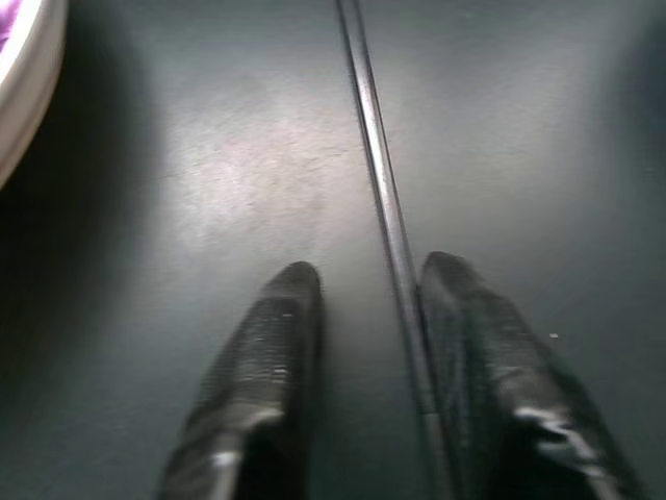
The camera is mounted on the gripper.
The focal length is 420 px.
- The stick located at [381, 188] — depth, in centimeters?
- 12.0 cm from the camera.
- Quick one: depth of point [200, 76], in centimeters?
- Depth: 13.8 cm.
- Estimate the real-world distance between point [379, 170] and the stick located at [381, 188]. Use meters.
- That's roughly 0.006 m.
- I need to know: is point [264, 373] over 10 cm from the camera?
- no
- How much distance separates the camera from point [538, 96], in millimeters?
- 134 mm from the camera.
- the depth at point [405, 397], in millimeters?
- Roughly 96 mm.
